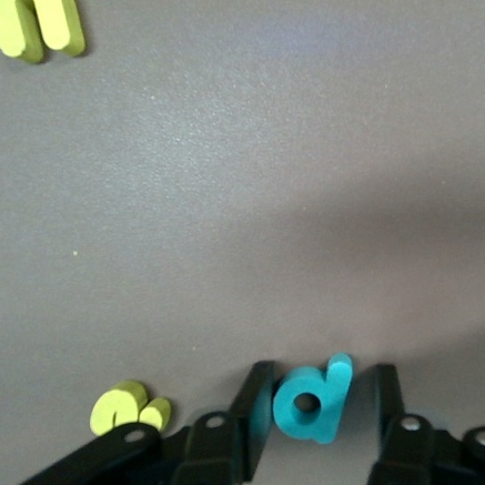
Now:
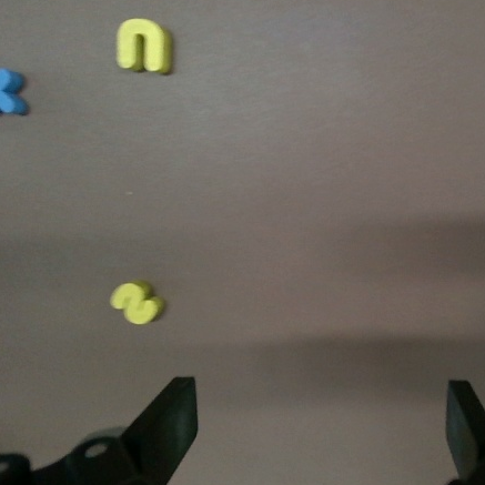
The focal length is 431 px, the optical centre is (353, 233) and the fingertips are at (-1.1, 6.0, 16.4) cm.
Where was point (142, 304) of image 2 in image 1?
[141, 416]
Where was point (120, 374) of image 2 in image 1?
out of view
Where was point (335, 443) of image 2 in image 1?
out of view
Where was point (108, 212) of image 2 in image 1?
[49, 291]
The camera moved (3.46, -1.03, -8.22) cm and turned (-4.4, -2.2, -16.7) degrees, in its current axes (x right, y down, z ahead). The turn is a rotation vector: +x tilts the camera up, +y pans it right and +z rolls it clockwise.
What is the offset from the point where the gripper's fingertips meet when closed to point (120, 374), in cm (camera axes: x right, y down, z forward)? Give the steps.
Match in image 1: out of view, so can't triangulate
Depth by eye: about 25.7 cm
Right of the camera: about -14.1 cm
Down from the camera: about 8.5 cm
From the fingertips = (right, down, depth) - fingertips = (-14.1, 8.5, 25.7) - (-1.1, 6.0, 16.4) = (-13.0, 2.5, 9.3) cm
Between the fingers? no
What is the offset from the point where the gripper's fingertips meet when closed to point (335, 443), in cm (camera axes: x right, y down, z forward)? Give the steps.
Match in image 1: out of view, so can't triangulate
Depth by eye: about 25.2 cm
Right of the camera = (x - centre x) * depth / focal length = (335 - 353) * 25.2 / 431 = -1.1 cm
Down from the camera = (y - centre y) * depth / focal length = (443 - 233) * 25.2 / 431 = 12.3 cm
From the fingertips = (right, down, depth) - fingertips = (-1.1, 12.3, 25.2) - (-1.1, 6.0, 16.4) = (0.0, 6.3, 8.8) cm
Between the fingers? no
